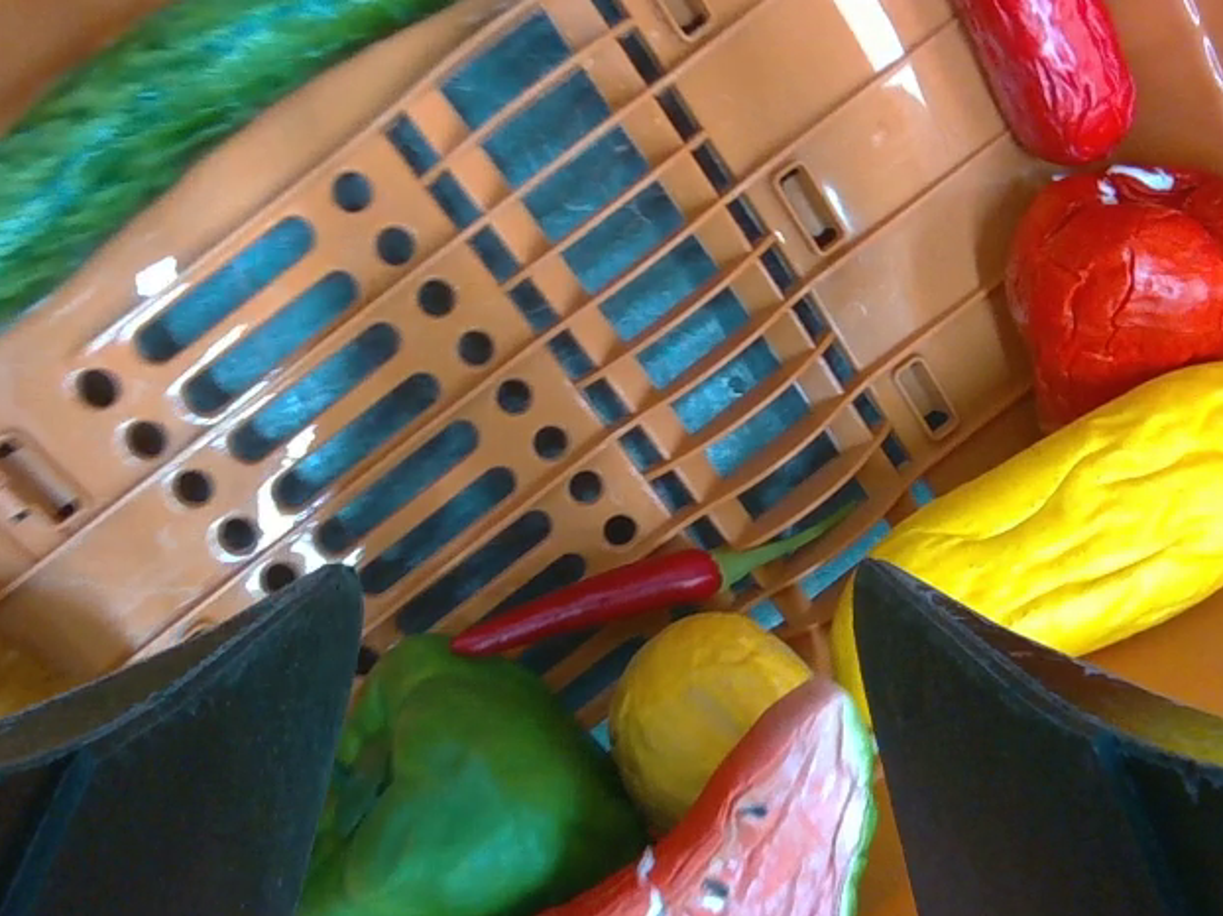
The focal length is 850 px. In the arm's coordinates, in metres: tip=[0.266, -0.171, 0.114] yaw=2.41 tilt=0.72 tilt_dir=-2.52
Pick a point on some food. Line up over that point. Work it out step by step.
Food: pixel (1149, 264)
Spot straight below the gripper: (548, 487)
Offset right in the image: about 0.136 m
Offset up in the image: about 0.056 m
Image right, in the arm's axes = (cos(yaw), sin(yaw)) = (cos(2.41), sin(2.41)) = (-0.744, 0.668)
Image up, in the arm's axes = (-sin(yaw), cos(yaw)) = (-0.668, -0.744)
Move = offset right * image right + offset up * image up = 0.136 * (-0.744, 0.668) + 0.056 * (-0.668, -0.744) = (-0.139, 0.049) m
New position = tip + move = (0.266, -0.171) + (-0.139, 0.049) = (0.127, -0.122) m
Distance to move = sqrt((-0.139)^2 + 0.049^2) = 0.147 m
Lined up before moving (within 0.02 m)? 0.147 >= 0.02, so no
